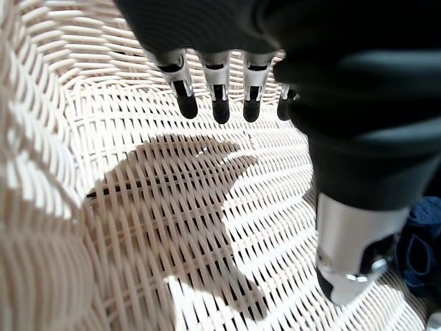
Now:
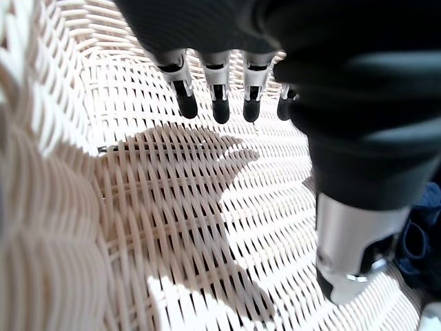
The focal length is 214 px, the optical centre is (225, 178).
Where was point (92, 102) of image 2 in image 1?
[79, 141]
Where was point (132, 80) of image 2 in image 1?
[120, 108]
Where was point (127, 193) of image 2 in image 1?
[121, 241]
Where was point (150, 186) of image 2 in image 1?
[145, 229]
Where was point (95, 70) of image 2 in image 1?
[80, 103]
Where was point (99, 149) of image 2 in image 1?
[89, 195]
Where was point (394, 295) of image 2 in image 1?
[400, 306]
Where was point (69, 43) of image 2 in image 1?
[50, 79]
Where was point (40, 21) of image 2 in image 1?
[12, 75]
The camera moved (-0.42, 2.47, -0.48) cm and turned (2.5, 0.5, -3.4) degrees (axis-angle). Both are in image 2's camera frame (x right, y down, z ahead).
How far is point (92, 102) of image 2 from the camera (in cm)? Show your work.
Match in image 1: (79, 141)
Lens distortion: small
With the camera's turn undone = (79, 141) rotated by (-2.5, -0.5, 3.4) degrees = (80, 142)
Shift in y = 142 - 102 = 40 px
Pixels from centre = 142 - 178 = -36 px
Depth = (focal length × move down - pixels from centre × move ahead) / shift = (214 × 2.47 - (-36) × (-0.48)) / 40 = (528.58 - 17.28) / 40 = 511.3 / 40 = 12.8 cm
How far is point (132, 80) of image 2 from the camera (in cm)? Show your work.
Match in image 1: (120, 108)
Lens distortion: small
With the camera's turn undone = (120, 108) rotated by (-2.5, -0.5, 3.4) degrees = (123, 112)
Shift in y = 112 - 80 = 32 px
Pixels from centre = 112 - 178 = -66 px
Depth = (focal length × move down - pixels from centre × move ahead) / shift = (214 × 2.47 - (-66) × (-0.48)) / 32 = (528.58 - 31.68) / 32 = 496.9 / 32 = 15.5 cm
